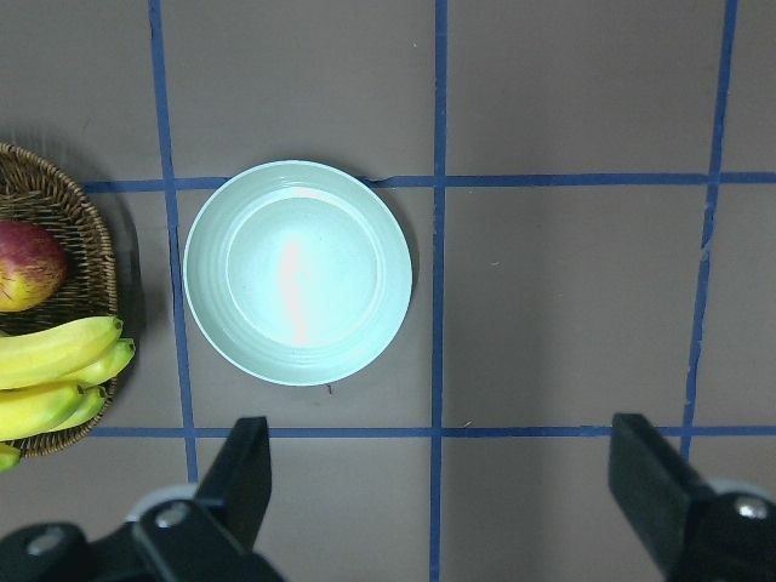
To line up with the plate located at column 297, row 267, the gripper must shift left.
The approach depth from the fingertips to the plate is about 0.350 m.
